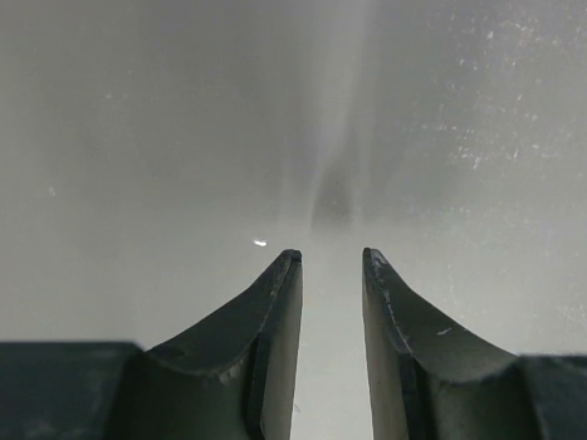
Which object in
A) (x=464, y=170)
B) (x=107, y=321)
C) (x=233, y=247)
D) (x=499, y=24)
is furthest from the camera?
(x=107, y=321)

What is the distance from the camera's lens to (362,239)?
0.550 ft

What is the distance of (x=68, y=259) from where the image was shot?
0.178m

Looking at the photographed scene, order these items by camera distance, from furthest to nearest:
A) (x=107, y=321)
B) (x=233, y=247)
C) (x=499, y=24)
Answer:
(x=107, y=321)
(x=233, y=247)
(x=499, y=24)

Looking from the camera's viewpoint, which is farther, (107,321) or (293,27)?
(107,321)

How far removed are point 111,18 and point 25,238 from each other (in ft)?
0.282

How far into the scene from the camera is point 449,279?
177 millimetres

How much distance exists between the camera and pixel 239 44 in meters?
0.131

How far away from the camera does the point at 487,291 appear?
179 millimetres

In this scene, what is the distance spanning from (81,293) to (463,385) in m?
0.174

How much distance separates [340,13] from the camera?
125 mm

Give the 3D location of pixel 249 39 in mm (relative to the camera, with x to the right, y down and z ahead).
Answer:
(-12, -48, 130)

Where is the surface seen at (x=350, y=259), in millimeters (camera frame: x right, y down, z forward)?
(20, 14, 173)

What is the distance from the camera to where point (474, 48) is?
12.8cm

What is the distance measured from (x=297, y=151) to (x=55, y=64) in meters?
0.071

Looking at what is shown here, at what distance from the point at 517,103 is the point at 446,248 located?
55mm

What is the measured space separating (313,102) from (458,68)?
0.136 feet

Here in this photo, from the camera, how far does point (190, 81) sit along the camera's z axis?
0.453 feet

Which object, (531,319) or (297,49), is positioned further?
(531,319)

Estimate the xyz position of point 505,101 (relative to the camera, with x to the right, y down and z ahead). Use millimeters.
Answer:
(61, -34, 136)

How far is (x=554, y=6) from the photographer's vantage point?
0.396 feet

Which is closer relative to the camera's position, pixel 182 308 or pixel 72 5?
pixel 72 5

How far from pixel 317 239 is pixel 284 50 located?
6.5cm
